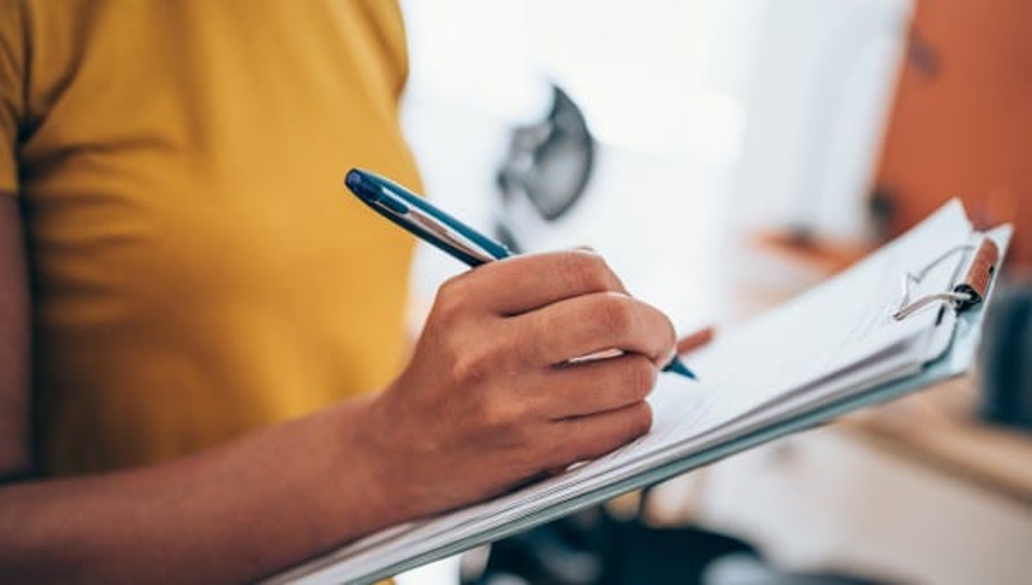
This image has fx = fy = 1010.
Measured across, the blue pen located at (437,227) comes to 0.4 inches.
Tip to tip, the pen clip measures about 1.7 inches.
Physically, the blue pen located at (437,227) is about 5.3 inches in length.
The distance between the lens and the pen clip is 13.6 inches.
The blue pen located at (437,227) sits 13.6 inches from the camera.
